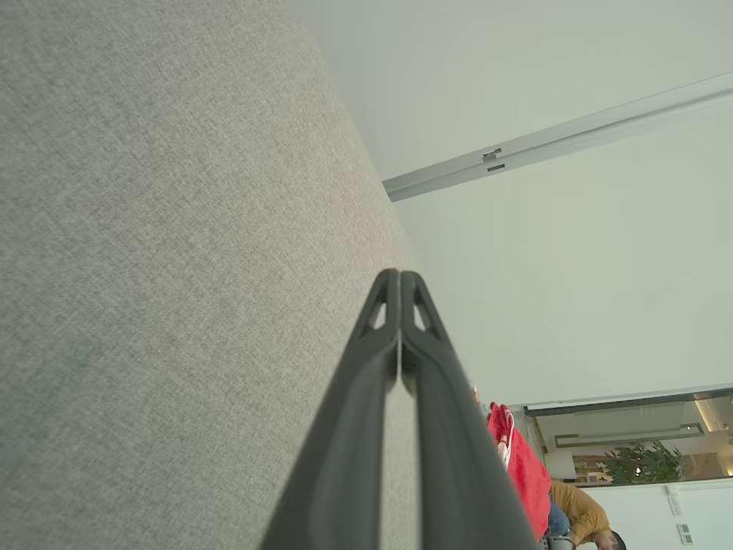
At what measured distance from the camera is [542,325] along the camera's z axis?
1.009 meters

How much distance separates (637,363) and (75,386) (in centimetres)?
132.1

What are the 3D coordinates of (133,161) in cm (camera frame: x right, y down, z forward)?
(-9.3, -4.6, 15.1)

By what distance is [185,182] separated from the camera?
17.1cm

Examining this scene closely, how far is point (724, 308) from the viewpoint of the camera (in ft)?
2.757

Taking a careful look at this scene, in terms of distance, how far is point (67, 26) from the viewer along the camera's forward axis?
0.135m

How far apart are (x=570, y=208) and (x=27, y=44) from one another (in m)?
0.833

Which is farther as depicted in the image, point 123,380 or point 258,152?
point 258,152

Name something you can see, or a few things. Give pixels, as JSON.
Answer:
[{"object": "leafy plant", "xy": [643, 463]}, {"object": "mustard sleeve", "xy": [583, 524]}]

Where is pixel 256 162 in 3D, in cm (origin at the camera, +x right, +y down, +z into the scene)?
(-6.3, -6.6, 21.7)

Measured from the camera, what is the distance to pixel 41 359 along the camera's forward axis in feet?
0.386

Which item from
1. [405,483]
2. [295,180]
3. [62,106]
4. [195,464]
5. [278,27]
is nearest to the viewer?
[62,106]

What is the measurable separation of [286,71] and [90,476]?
0.261m

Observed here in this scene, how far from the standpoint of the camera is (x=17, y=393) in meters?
0.112

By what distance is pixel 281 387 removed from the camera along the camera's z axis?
0.204 metres

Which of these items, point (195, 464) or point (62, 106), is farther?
point (195, 464)

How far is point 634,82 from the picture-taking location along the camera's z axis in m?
0.564
